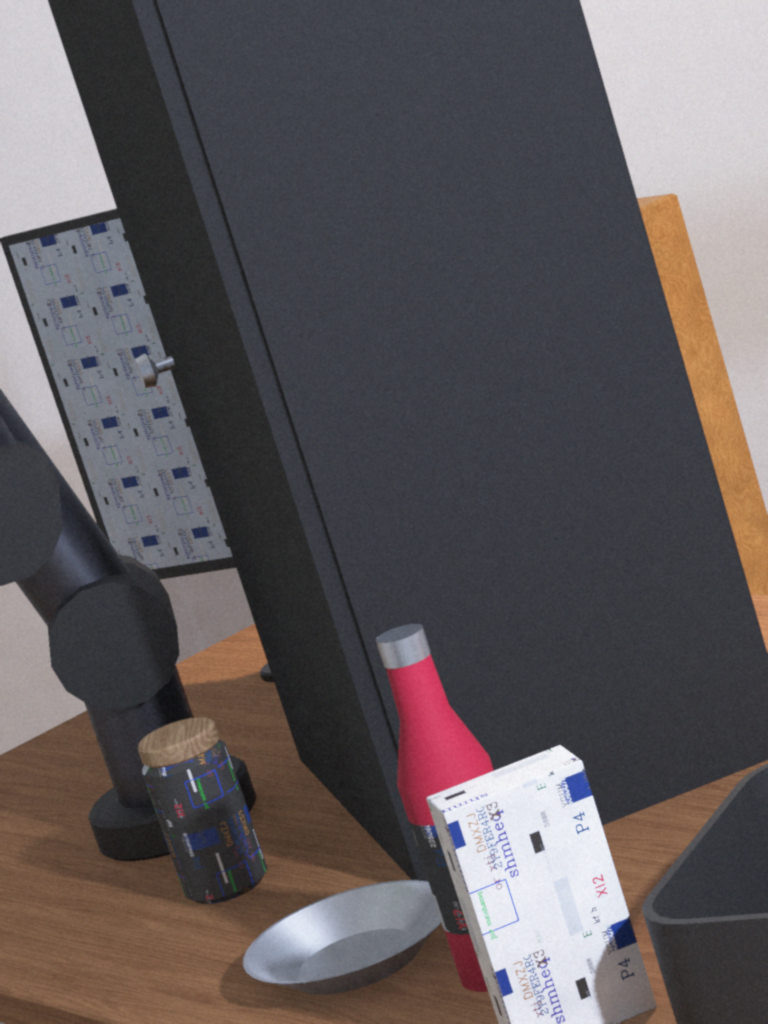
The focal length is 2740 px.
<question>Give the 3D distance separating the spot at pixel (238, 604) and the box at (542, 894). Give it in m. Return JSON.</question>
<answer>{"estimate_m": 2.89}</answer>
<question>What depth does the camera see the jar at (201, 811) at? Give it in m. Return JSON.</question>
<answer>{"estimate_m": 1.98}</answer>
<question>Can you measure the jar at (201, 811) to the plate at (346, 938)? Give it in m. Return JSON.</question>
<answer>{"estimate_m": 0.18}</answer>
<question>I'd like the distance from the camera to the plate at (346, 938). Give it in m. Return JSON.</question>
<answer>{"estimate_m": 1.85}</answer>
